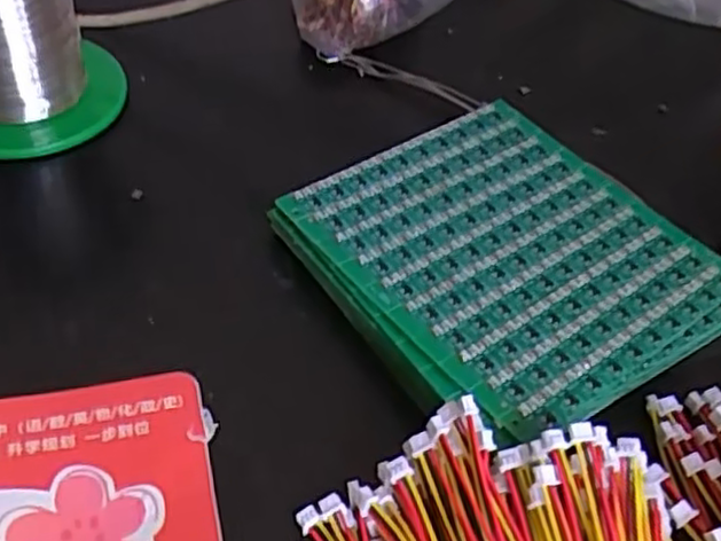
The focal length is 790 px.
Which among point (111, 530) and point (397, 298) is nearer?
point (111, 530)

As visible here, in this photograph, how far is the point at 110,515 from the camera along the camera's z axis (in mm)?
174

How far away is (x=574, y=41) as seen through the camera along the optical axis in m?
0.380

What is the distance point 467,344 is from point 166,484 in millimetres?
79

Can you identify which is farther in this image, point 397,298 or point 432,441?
point 397,298

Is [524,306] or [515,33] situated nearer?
[524,306]

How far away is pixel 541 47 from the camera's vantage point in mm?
380

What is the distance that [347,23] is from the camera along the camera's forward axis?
0.944 feet

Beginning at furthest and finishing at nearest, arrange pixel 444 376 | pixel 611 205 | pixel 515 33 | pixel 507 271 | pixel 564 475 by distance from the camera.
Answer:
pixel 515 33
pixel 611 205
pixel 507 271
pixel 444 376
pixel 564 475

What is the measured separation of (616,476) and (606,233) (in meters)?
0.080

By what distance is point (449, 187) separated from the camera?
234mm

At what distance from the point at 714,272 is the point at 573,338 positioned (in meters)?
0.052

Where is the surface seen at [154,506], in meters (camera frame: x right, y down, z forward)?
(-0.046, 0.052, 0.176)

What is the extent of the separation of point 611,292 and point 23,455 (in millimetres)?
153

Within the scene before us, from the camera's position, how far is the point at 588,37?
379 millimetres

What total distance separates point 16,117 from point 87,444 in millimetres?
114

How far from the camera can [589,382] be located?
7.54 inches

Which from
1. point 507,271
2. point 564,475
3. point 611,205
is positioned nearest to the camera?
point 564,475

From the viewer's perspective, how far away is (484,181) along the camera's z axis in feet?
0.779

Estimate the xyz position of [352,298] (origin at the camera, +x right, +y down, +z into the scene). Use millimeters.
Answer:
(-2, 7, 209)

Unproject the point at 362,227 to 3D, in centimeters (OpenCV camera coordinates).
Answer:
(0.1, -1.2, 22.0)

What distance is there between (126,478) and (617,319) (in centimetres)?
12.8

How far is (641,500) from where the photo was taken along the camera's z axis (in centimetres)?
17.5
